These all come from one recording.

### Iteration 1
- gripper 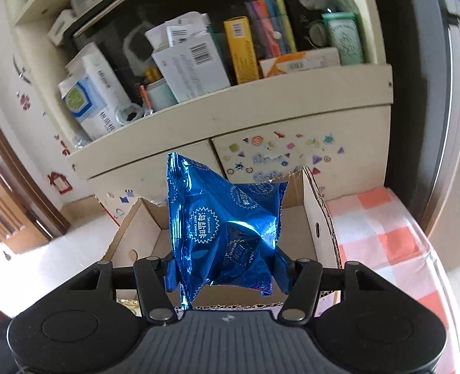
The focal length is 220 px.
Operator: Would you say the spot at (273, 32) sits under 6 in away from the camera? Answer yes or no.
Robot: no
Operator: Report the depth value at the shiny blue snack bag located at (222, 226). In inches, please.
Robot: Around 4.7 in.

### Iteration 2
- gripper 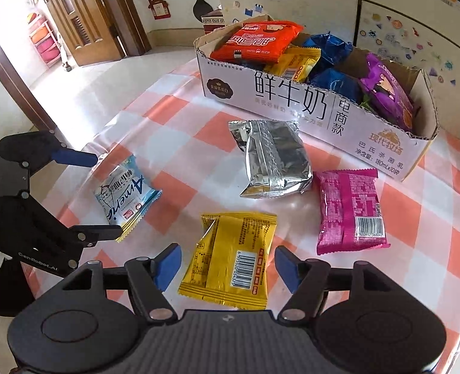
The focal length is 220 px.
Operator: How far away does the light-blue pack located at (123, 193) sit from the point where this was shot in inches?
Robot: 8.4 in, roughly.
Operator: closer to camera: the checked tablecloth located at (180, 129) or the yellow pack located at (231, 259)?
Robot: That's the yellow pack.
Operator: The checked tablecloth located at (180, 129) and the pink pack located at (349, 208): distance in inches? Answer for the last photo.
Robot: Looks like 8.5 in.
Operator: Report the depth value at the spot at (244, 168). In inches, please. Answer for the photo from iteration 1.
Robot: That's 12.8 in.
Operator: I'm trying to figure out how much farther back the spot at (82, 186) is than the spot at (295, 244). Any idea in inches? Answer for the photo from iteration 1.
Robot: The spot at (82, 186) is farther by 29.0 in.
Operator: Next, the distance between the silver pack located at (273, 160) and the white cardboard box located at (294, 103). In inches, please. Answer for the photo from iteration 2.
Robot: About 2.9 in, straight-line.
